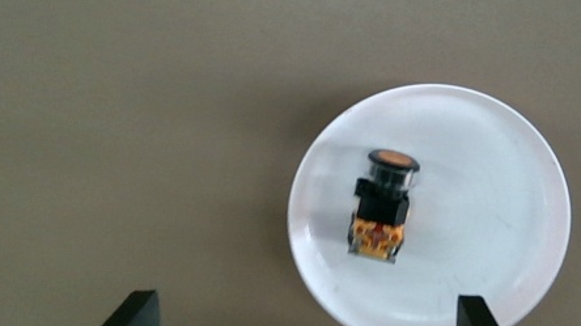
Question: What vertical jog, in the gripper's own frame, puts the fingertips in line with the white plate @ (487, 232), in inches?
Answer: down 1.4

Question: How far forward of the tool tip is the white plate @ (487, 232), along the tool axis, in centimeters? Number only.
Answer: 17.7

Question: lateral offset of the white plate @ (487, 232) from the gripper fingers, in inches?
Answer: right 4.3

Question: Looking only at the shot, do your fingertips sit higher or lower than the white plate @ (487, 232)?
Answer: lower

